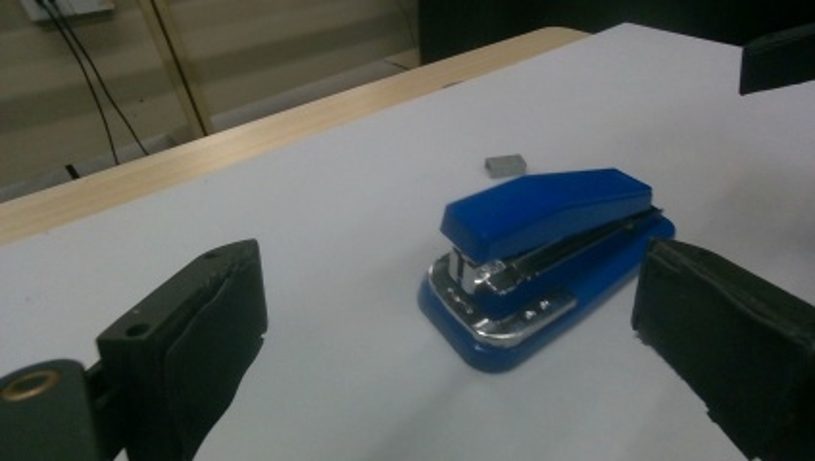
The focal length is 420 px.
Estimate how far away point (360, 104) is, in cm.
40.8
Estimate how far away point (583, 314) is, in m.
0.186
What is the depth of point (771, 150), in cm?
28.1
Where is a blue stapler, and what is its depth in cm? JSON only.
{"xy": [550, 233], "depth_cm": 16.1}
